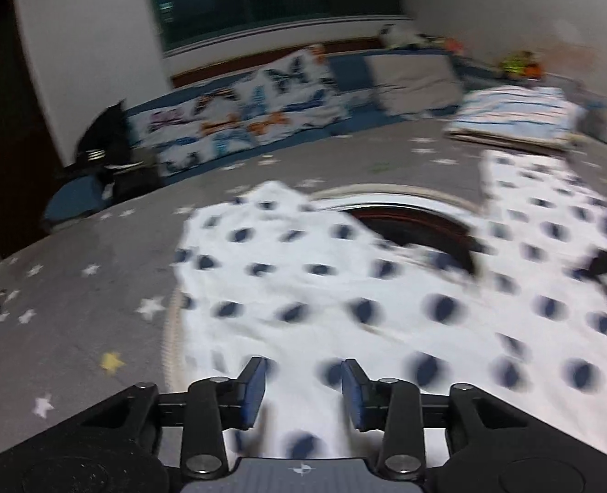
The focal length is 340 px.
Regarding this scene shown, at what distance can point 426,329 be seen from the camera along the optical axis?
0.194m

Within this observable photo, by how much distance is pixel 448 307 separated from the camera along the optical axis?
20.2 cm

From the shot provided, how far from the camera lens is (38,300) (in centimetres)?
31.3

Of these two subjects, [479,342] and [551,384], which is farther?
[479,342]

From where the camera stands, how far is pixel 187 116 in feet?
5.318

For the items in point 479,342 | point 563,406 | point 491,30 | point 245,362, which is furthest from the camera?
point 491,30

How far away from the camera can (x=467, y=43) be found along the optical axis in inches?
77.42

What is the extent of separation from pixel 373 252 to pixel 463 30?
8.457ft

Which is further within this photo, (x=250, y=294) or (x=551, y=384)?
(x=250, y=294)

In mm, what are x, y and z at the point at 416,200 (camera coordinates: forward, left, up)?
(343, -118, 50)

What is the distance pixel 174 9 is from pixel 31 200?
1662mm

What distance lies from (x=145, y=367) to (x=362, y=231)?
0.211 metres

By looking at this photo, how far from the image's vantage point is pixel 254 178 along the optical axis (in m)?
0.447

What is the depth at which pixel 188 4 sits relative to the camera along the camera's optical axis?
196.2cm

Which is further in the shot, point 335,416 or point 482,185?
point 482,185

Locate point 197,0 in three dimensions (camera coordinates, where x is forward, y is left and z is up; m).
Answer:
(1.966, 0.774, 1.857)

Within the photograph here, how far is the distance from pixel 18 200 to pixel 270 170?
2.192 meters

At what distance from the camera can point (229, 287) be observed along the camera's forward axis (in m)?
0.269

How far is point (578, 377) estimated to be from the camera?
0.138 meters

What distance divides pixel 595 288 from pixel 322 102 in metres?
1.783

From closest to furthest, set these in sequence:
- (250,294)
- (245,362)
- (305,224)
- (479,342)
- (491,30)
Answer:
(479,342), (245,362), (250,294), (305,224), (491,30)

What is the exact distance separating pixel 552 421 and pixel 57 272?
50.5 centimetres

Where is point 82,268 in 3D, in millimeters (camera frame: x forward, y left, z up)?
(347, 263, -19)
